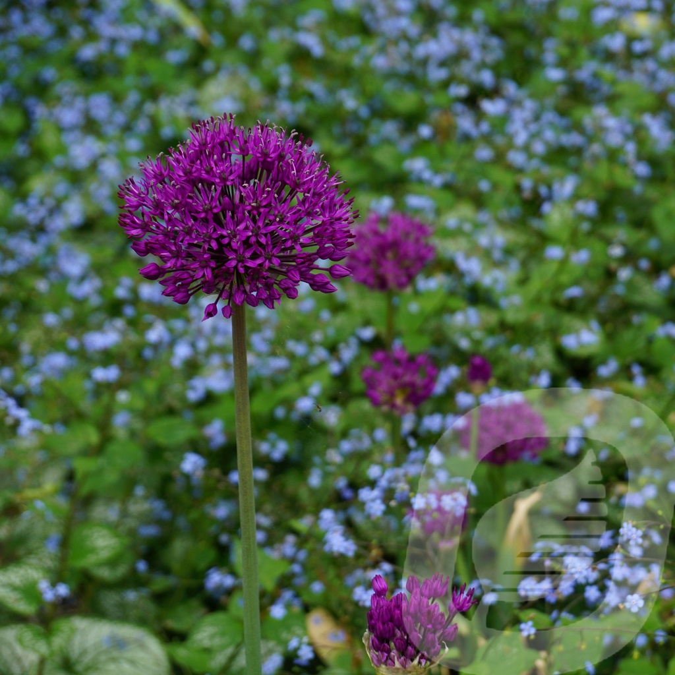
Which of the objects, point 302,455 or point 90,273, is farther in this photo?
point 90,273

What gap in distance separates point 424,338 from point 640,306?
1.43 meters

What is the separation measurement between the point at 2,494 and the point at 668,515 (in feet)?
7.64

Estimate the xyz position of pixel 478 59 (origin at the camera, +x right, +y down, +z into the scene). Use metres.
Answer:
(1.02, -2.01, 5.90)

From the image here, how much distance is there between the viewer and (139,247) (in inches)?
64.2

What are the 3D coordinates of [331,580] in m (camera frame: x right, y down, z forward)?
(-0.02, 0.85, 2.83)

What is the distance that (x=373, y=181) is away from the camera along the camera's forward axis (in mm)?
5387

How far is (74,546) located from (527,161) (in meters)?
3.83

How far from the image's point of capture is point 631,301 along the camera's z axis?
441 cm

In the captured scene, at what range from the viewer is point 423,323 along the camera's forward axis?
401 cm

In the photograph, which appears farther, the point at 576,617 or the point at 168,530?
the point at 168,530

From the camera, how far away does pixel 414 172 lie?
510 centimetres

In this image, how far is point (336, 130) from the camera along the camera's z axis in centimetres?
573

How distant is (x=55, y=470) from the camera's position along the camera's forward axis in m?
3.48

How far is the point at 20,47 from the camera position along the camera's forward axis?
22.6 ft

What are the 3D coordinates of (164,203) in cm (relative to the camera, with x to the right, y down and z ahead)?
(-34, -27, 162)

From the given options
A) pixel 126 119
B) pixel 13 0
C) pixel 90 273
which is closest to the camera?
pixel 90 273

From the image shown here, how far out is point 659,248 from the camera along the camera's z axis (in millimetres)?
4605

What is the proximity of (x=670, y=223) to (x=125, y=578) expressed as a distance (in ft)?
10.7

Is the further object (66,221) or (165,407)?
(66,221)

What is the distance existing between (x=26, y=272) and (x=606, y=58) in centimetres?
451

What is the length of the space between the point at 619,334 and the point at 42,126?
164 inches

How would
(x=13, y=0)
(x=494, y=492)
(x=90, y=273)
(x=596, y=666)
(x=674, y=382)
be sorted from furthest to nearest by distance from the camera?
(x=13, y=0), (x=90, y=273), (x=674, y=382), (x=494, y=492), (x=596, y=666)
